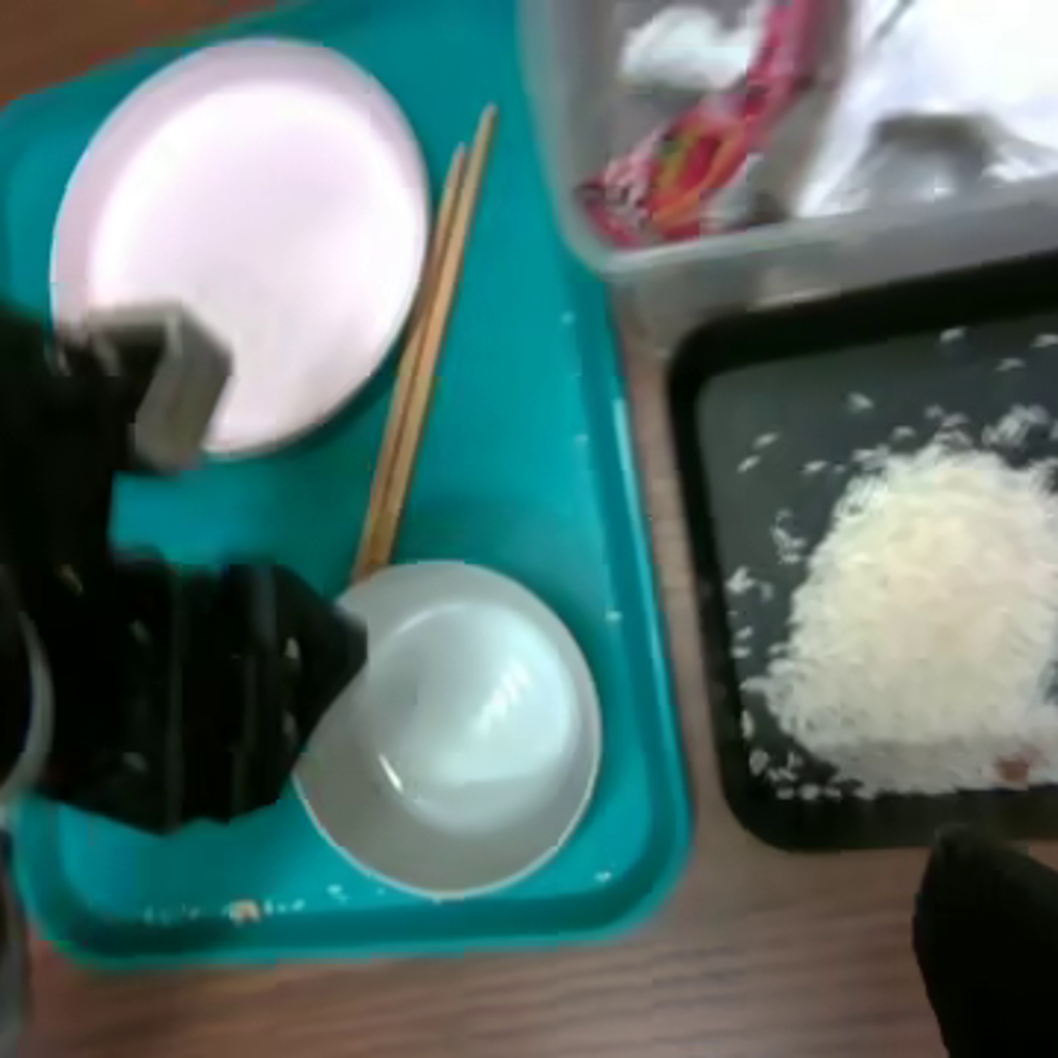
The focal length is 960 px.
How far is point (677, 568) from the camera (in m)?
0.372
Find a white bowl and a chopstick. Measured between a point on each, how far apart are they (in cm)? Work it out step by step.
White bowl: pixel (448, 765), depth ~ 38.8 cm
Chopstick: pixel (468, 163), depth ~ 41.1 cm
Gap across the image ~ 25.4 cm
Depth gap = 41.1 - 38.8 = 2.3 cm
Distance = sqrt(gap across the image**2 + depth gap**2) = sqrt(25.4**2 + 2.3**2) = 25.5 cm
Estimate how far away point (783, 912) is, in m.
0.353
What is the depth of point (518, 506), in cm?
39.3
